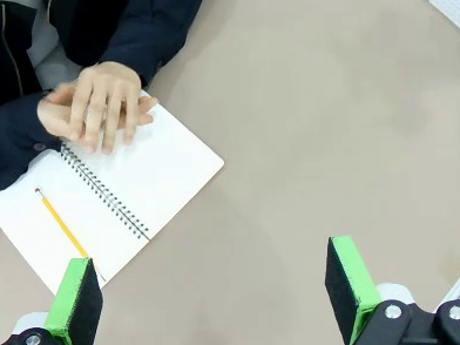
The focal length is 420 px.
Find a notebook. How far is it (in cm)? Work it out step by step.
Location: (105, 210)
Edges: (24, 258), (187, 128)
Apparent size = √((187 - 24)² + (258 - 128)²) = 208 px
Physical size ≈ 28.5 cm
Distance = focal length · physical size / apparent size = 420 · 28.5 / 208 = 57.5 cm
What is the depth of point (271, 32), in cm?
62.1
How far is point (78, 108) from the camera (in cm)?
49.6
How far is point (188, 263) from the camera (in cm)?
51.8
